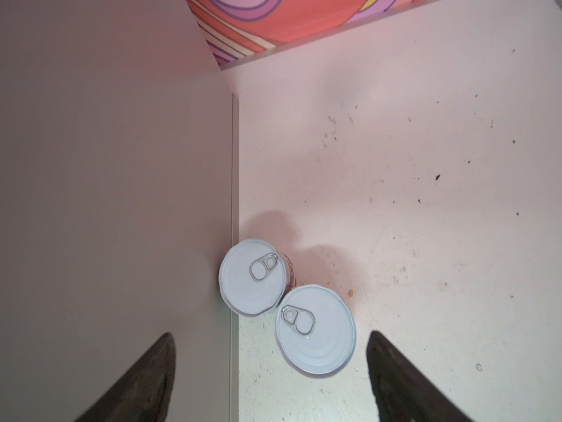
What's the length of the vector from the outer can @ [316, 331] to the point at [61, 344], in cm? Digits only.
18.5
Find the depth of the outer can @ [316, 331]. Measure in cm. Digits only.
22.3
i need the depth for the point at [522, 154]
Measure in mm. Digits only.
287
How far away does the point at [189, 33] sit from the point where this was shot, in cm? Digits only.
26.2
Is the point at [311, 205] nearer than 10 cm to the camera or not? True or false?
false
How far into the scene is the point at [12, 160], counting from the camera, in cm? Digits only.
9.4
